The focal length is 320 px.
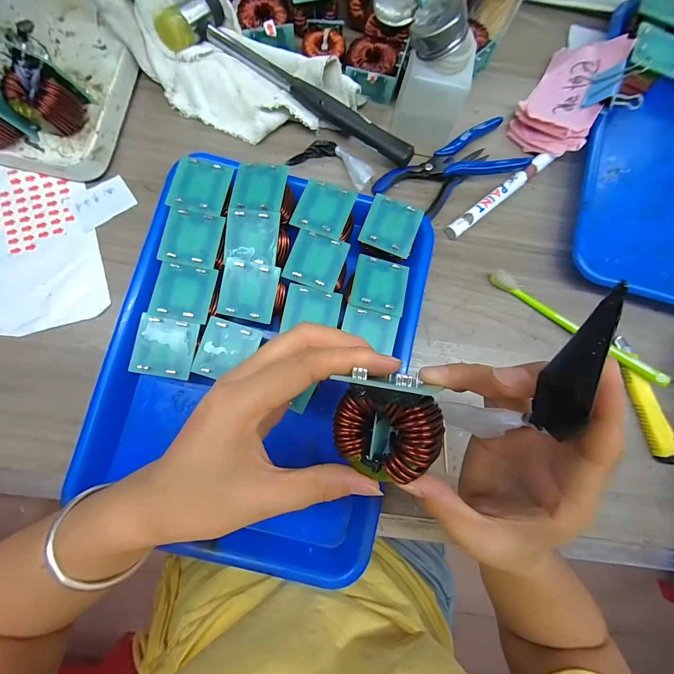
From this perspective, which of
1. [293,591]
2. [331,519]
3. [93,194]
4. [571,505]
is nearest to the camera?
[571,505]

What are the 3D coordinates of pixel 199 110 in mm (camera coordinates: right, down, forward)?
(-139, -229, 318)

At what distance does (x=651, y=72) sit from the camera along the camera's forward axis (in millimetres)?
325

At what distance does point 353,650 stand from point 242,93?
1.562ft

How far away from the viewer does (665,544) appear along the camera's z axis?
300mm

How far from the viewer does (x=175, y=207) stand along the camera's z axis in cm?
25.9

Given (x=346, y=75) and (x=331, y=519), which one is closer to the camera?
(x=331, y=519)

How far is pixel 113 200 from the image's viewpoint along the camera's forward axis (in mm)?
306

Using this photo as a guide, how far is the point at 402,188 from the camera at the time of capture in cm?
33.0

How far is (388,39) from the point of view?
1.068ft

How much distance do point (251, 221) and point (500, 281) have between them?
0.239 meters

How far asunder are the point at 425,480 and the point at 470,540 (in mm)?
35

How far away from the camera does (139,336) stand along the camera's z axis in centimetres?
24.6

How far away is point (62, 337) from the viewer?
28.8cm

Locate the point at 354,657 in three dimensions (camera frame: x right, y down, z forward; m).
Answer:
(0.012, 0.209, 0.205)

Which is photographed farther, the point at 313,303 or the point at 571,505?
the point at 313,303

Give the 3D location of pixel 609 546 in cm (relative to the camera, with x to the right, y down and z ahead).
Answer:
(25.4, 19.5, 29.4)

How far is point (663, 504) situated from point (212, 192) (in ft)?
1.675

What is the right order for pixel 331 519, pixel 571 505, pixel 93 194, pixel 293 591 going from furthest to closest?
pixel 93 194, pixel 331 519, pixel 293 591, pixel 571 505

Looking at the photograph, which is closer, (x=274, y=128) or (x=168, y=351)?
(x=168, y=351)

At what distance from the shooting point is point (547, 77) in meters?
0.352

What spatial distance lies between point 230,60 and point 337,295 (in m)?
0.270

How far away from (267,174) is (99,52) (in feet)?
0.689
